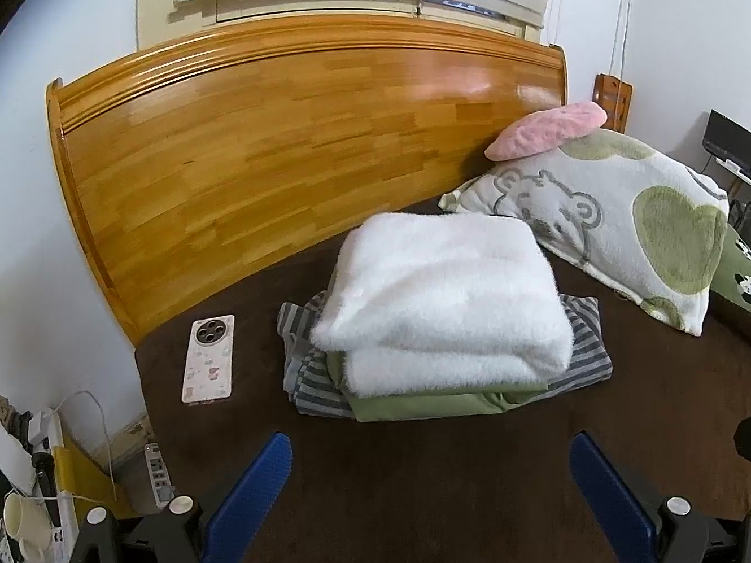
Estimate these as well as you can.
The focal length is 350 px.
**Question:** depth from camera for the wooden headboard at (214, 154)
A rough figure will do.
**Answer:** 436 mm

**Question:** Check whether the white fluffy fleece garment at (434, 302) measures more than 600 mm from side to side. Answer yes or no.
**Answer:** no

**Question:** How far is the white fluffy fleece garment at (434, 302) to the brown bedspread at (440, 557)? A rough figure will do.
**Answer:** 271 mm

